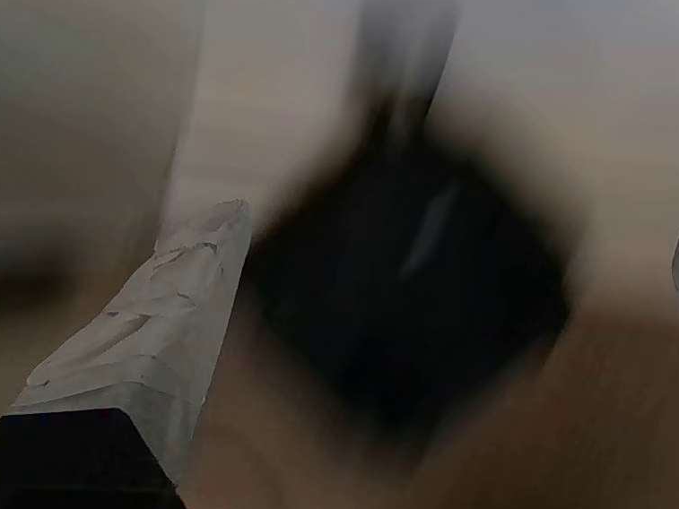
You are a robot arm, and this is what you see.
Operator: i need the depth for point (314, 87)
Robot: 0.637m
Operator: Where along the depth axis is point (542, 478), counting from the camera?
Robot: 0.734m
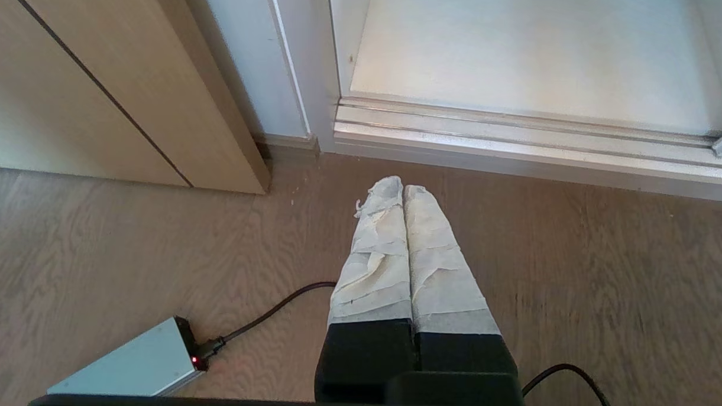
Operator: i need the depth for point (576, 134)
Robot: 0.760m
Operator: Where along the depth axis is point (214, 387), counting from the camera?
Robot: 0.624m
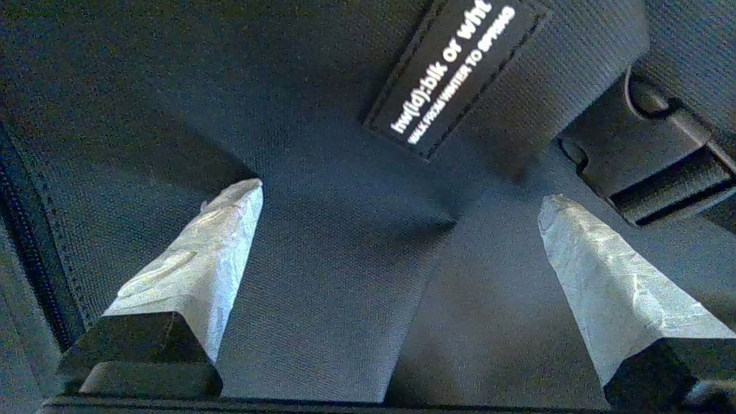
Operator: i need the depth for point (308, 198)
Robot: 0.207m
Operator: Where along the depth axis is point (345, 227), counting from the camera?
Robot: 0.216m
